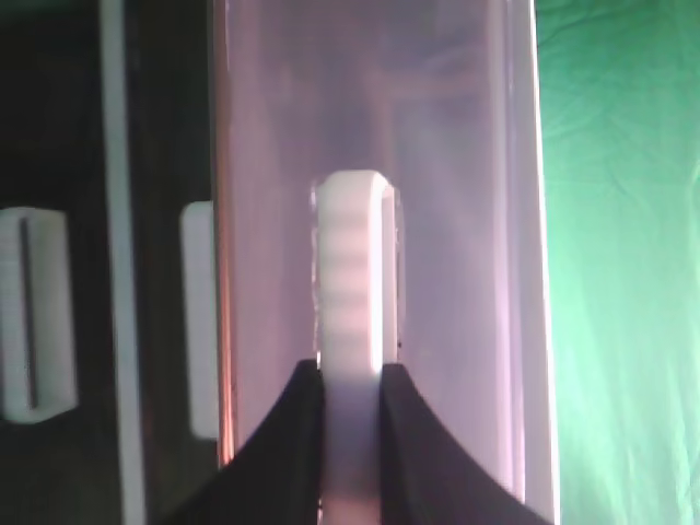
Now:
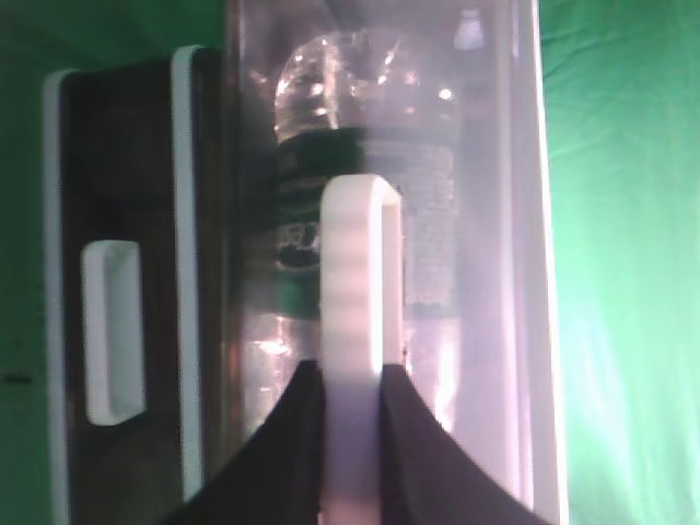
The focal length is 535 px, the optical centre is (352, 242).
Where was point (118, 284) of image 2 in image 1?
[44, 260]
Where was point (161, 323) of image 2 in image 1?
[95, 306]
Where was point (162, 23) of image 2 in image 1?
out of view
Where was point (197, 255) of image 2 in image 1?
[138, 228]
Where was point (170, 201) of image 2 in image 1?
[108, 166]
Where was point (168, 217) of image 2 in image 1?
[107, 184]
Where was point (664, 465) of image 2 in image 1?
[648, 467]
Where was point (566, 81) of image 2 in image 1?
[551, 59]
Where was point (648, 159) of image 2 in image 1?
[636, 143]
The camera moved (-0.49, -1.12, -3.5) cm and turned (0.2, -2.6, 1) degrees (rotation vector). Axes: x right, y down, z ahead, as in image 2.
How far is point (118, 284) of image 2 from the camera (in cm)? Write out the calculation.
Match in image 1: (44, 260)
Lens distortion: small
Corrected for the turn = (44, 260) rotated by (-0.2, 2.6, -1) degrees = (76, 266)
Parallax in x = 76 - 118 = -42 px
Pixels from centre = 76 - 352 = -276 px
Depth = (focal length · move right - pixels from centre · move ahead) / parallax = (535 · (-0.49) - (-276) · (-3.5)) / (-42) = (-262.15 - 966) / (-42) = -1228.15 / (-42) = 29.2 cm
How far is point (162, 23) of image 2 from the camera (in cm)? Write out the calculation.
Match in image 1: out of view, so can't triangulate
Depth by eye ≈ 46.0 cm
